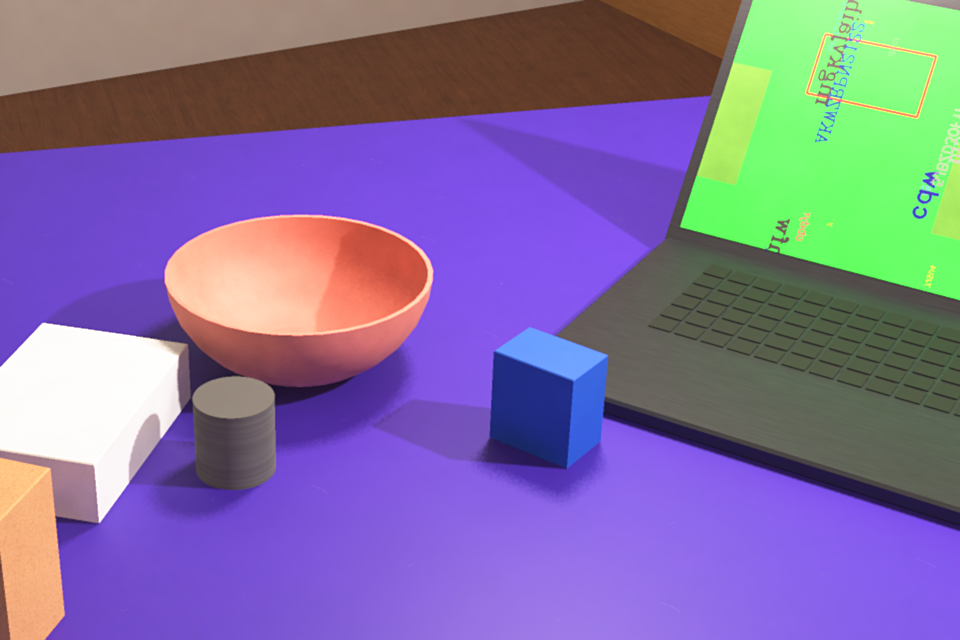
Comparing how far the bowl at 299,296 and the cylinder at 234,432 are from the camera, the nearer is the cylinder.
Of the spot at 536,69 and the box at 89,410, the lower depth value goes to the box at 89,410.
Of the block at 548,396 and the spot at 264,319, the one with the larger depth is the spot at 264,319.
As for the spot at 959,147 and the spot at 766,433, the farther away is the spot at 959,147.
